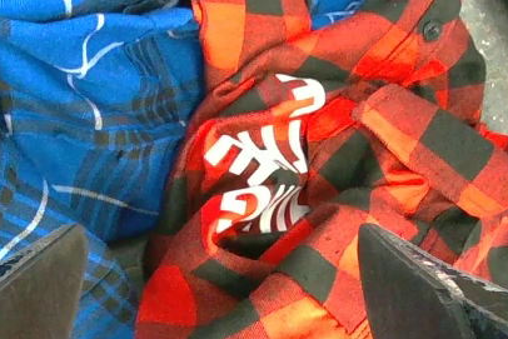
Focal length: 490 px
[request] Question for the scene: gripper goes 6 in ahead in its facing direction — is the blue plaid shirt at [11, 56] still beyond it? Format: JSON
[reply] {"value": false}
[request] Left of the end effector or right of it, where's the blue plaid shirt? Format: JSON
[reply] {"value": "left"}
